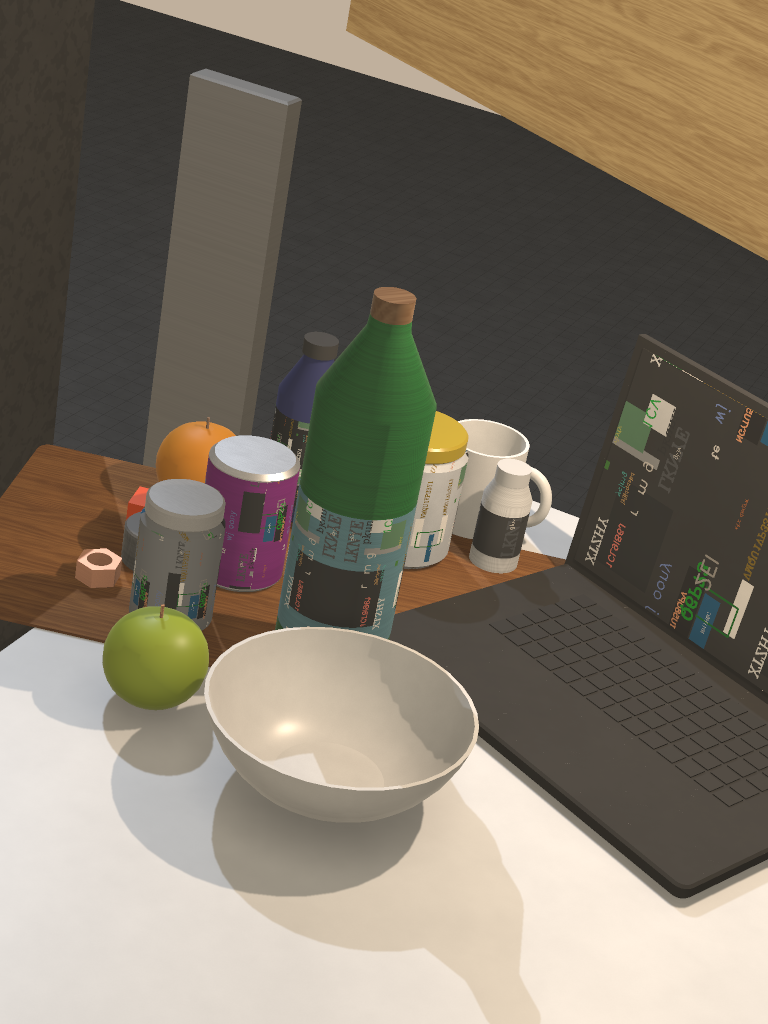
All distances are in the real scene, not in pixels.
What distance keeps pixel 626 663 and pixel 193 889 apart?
1.492 feet

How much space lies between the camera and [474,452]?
159.5 cm

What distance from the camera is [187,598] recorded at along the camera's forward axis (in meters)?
1.390

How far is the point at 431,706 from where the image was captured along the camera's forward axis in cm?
131.9

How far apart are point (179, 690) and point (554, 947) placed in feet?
1.060

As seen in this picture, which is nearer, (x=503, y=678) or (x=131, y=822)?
(x=131, y=822)

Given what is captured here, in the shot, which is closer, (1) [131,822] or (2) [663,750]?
(1) [131,822]

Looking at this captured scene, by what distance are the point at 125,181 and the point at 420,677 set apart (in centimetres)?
379.4

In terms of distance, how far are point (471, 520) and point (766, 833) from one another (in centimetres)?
43.8

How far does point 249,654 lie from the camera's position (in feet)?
4.302

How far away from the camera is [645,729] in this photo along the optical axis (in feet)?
4.558

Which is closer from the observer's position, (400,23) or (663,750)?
(663,750)

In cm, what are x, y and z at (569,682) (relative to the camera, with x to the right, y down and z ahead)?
(14.6, 13.4, 143.0)

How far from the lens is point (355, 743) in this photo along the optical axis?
52.23 inches

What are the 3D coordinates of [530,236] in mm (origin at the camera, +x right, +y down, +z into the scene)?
(409, -769, 5085)

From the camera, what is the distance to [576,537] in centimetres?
158.6

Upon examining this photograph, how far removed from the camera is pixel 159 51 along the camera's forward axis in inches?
239.24
